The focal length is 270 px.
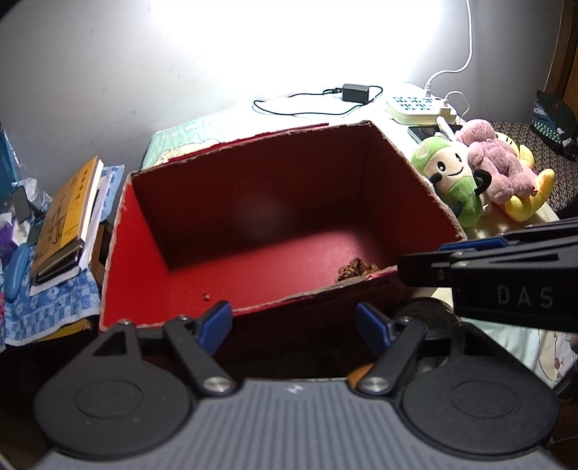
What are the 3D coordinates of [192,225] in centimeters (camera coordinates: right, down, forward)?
(-13.2, -2.2, 31.8)

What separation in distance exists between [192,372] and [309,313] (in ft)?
0.442

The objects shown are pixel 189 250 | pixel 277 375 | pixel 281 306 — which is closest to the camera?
pixel 281 306

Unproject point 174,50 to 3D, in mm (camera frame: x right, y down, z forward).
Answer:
(-288, -447, 457)

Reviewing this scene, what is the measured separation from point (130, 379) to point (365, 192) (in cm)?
32.9

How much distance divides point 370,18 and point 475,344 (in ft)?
2.353

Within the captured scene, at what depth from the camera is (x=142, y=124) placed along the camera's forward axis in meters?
0.580

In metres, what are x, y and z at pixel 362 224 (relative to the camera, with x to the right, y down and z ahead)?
(0.083, -0.025, 0.343)

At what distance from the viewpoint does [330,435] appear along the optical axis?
45mm

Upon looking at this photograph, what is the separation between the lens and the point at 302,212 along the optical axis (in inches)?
13.90

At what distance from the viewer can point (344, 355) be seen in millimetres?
250

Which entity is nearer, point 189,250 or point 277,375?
point 277,375

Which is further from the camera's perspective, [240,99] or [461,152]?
[240,99]

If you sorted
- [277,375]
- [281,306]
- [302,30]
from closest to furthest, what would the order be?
[281,306], [277,375], [302,30]

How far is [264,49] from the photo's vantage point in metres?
0.512

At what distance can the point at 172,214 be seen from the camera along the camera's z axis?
0.973 feet

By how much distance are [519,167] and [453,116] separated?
0.823 feet

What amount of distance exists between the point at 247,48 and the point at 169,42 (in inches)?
7.50

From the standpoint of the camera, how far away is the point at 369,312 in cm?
11.4

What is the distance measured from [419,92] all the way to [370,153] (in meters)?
0.495

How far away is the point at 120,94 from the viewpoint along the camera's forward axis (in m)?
0.497

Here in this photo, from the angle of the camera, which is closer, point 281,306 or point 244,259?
point 281,306

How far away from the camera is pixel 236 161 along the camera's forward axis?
0.278 meters
